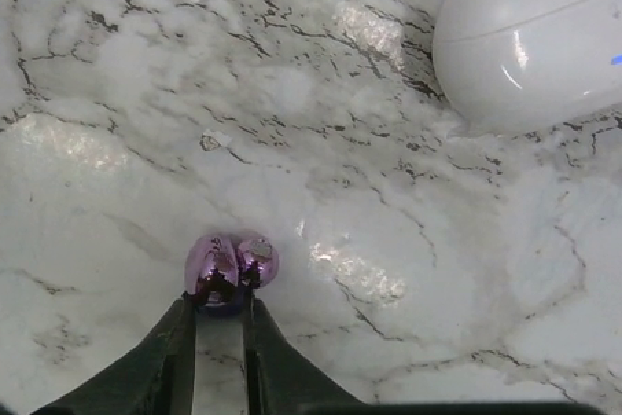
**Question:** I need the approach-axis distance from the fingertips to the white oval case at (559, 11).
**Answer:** 1.8 centimeters

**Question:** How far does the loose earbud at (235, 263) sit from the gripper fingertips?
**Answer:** 1.7 centimeters

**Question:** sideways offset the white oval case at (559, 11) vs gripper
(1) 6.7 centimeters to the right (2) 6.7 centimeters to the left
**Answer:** (1)

